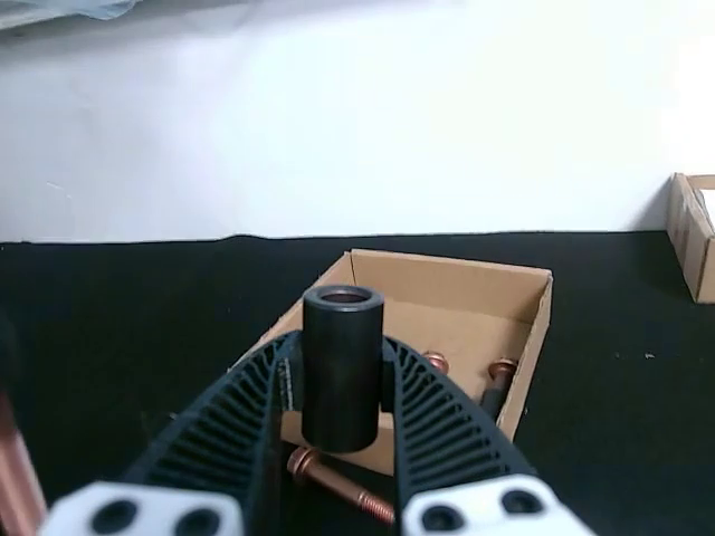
**Can you see whether the spot at pixel (578, 328) or the probably slick black cylindrical sleeve @ (341, 318) is farther from the camera?**
the spot at pixel (578, 328)

**For this image, is the spot at pixel (303, 87) less than 0.3 m away from the camera?**
no

**What's the depth of the spot at pixel (47, 366) in this frame?**
0.417 m

**Looking at this photo, is the spot at pixel (403, 494) farther from the camera than the spot at pixel (254, 184)?**
no

**how far is the probably slick black cylindrical sleeve @ (341, 318) from the spot at pixel (578, 328) in real life**
0.273 m

